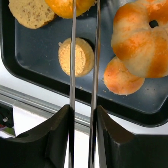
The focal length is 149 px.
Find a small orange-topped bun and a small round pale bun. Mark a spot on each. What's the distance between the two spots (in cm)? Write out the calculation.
Small orange-topped bun: at (121, 79), depth ≈ 23.1 cm
Small round pale bun: at (83, 56), depth ≈ 23.2 cm
Gap in the image plane ≈ 6.9 cm
Depth gap = 23.2 − 23.1 = 0.1 cm
Distance = √(gap in the image plane² + depth gap²) = √(6.9² + 0.1²) = 6.9 cm
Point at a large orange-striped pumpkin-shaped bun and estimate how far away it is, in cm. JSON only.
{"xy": [155, 35], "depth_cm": 17.2}
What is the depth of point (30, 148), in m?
0.046
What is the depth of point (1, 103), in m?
0.386
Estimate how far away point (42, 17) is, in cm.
23.5
